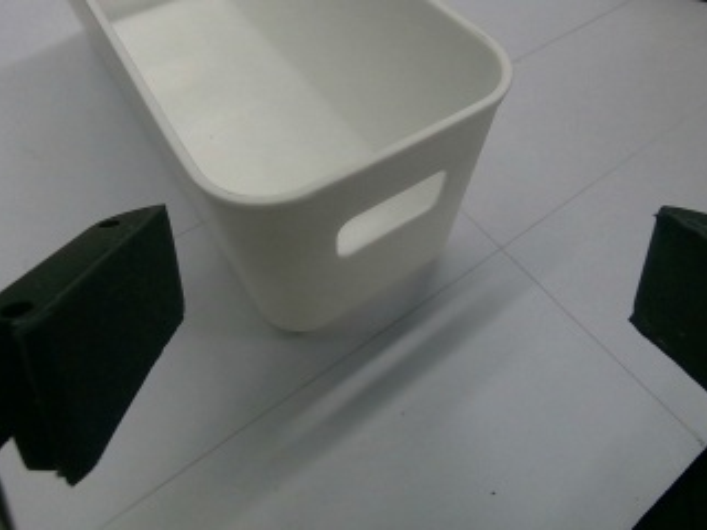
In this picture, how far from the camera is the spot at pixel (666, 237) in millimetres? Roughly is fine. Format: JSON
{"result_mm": 82}
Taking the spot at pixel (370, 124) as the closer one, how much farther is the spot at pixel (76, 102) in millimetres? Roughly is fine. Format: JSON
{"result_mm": 41}
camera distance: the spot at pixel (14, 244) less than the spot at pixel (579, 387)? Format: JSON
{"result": false}
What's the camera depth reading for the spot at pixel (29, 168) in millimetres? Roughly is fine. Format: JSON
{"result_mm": 245}
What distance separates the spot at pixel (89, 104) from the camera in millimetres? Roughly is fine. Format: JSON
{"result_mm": 269}
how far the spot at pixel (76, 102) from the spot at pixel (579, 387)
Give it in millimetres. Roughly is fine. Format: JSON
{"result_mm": 291}
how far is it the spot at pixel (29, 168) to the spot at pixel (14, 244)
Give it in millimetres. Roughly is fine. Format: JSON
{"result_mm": 46}
